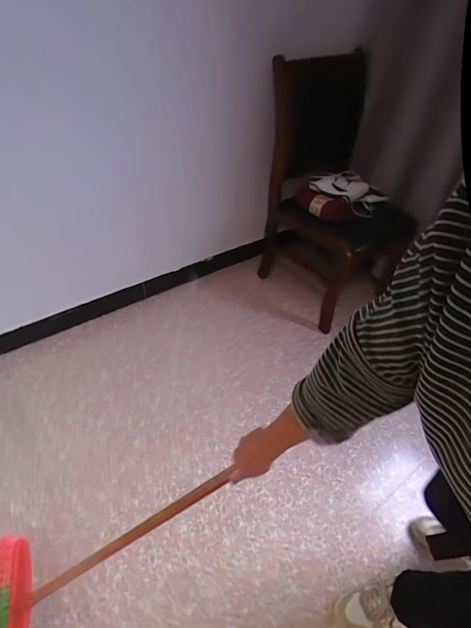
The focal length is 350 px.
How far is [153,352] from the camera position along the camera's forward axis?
1.41m

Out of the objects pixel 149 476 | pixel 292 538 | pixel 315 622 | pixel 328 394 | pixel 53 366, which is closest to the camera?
pixel 328 394

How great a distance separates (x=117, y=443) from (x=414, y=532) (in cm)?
93.4

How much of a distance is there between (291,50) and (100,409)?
1.35 metres

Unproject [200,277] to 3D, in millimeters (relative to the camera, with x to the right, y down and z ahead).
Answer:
(-174, -183, 1768)

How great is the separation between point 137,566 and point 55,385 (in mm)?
668

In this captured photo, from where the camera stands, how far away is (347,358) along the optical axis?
0.40 meters

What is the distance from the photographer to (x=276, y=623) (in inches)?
34.11

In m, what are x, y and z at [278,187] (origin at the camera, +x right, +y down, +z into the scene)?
(0.179, -0.529, 1.475)

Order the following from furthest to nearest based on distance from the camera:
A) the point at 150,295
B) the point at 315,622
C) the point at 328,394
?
the point at 150,295
the point at 315,622
the point at 328,394

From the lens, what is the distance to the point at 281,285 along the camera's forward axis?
1.70m

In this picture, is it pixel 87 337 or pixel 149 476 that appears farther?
pixel 87 337

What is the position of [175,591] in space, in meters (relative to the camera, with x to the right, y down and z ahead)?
(-0.152, 0.697, 0.889)

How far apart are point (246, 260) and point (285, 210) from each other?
1.358 feet

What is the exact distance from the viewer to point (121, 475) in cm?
108.2

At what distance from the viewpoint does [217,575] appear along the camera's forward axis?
92.4 cm

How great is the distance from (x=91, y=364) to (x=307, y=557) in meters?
0.97

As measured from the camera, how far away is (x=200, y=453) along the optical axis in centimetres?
116.4

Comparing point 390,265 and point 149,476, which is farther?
point 390,265

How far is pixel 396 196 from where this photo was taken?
152.7cm

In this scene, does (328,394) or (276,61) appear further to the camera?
(276,61)

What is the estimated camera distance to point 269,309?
1.65m

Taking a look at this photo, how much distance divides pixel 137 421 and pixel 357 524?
754mm
